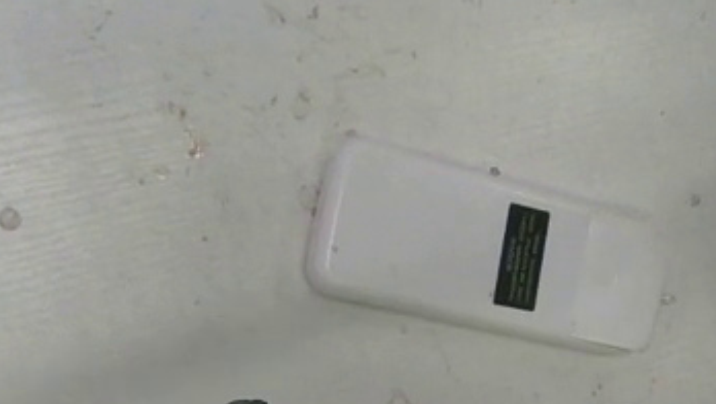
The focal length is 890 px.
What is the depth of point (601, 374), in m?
0.361
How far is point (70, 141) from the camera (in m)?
0.278
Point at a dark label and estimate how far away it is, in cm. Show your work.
Pixel: (527, 223)
Endpoints: (513, 308), (531, 208)
Span in pixels = sqrt((531 - 513)**2 + (308 - 208)**2) = 102 px
Actual span ~ 3.7 cm
Distance = focal length * actual span / span in pixels = 890 * 3.7 / 102 = 32.3 cm
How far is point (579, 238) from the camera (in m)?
0.334
